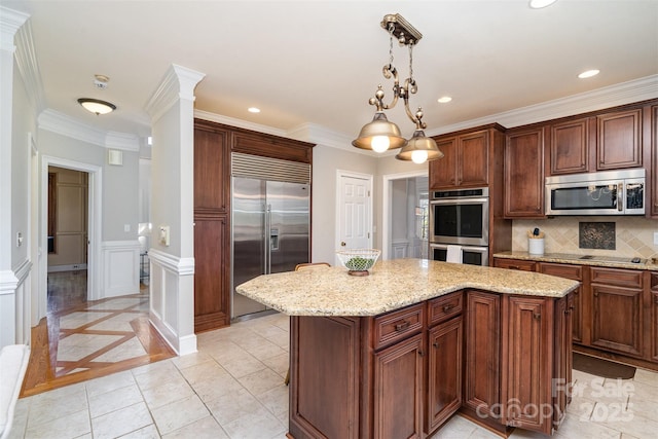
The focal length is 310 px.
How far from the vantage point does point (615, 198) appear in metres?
3.04

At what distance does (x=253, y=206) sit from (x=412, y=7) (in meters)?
2.75

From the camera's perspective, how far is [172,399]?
88.1 inches

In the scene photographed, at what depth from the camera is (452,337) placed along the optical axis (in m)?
1.93

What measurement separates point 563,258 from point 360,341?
2864 millimetres

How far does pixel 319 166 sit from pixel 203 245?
81.8 inches

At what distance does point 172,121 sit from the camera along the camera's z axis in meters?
3.10

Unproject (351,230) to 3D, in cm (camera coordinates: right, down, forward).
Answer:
(37, 19, 516)

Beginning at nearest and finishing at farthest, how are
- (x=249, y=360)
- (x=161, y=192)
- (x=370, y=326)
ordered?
(x=370, y=326) → (x=249, y=360) → (x=161, y=192)

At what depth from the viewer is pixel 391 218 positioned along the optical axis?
5660 mm

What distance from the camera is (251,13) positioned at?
2094mm

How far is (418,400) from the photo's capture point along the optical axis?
66.0 inches

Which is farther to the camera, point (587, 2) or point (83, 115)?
point (83, 115)

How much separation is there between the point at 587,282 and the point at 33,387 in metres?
4.84

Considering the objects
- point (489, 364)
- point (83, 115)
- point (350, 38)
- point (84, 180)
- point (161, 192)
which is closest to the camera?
point (489, 364)

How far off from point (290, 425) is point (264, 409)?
35 cm

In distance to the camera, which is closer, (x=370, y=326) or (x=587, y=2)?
(x=370, y=326)

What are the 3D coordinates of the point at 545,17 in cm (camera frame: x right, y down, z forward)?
(146, -136, 209)

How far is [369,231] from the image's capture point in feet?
18.0

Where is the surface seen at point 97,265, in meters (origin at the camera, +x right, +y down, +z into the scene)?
(-3.64, 0.73, 4.86)

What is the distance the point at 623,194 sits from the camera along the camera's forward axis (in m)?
2.98

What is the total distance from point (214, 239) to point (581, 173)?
4.08 meters

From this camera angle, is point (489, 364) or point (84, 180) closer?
point (489, 364)
